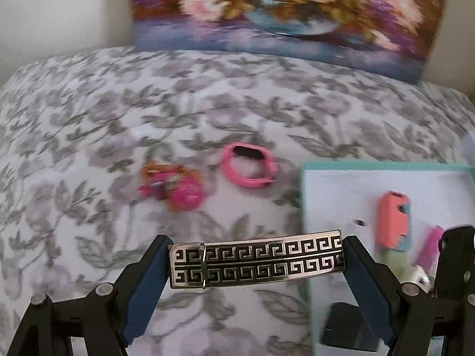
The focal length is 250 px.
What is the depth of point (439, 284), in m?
0.135
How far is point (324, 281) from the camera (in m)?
0.222
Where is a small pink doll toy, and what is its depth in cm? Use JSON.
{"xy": [173, 186], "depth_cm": 23.9}
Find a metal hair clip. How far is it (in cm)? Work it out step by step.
Location: (256, 264)
Endpoints: (253, 239), (257, 284)
Size in pixels = √((257 − 253)² + (284 − 239)²) = 45 px
True size ≈ 2.0 cm
Distance = focal length × true size / size in pixels = 250 × 2.0 / 45 = 11.1 cm
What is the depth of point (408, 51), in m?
0.370
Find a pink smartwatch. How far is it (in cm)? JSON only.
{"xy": [249, 165], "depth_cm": 29.3}
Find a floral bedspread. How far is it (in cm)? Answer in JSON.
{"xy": [64, 153], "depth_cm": 29.4}
